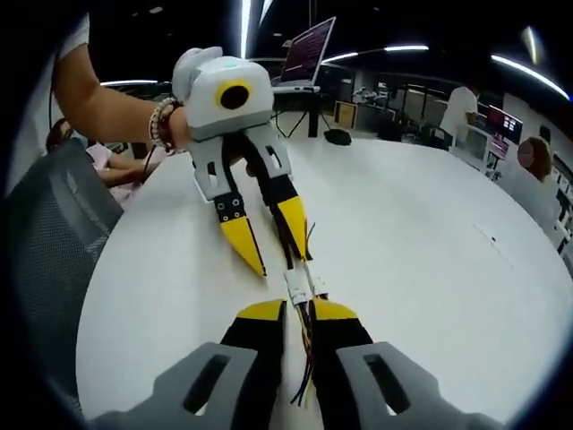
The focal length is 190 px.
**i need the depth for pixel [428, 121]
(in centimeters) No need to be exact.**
roughly 342 cm

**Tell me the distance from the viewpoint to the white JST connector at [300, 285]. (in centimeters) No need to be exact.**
roughly 14 cm

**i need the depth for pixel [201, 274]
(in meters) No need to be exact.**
roughly 0.15 m

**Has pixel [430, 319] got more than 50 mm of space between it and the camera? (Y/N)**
Y

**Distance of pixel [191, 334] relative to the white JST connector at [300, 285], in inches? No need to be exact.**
roughly 4 in

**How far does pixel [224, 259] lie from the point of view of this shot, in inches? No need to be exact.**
roughly 7 in

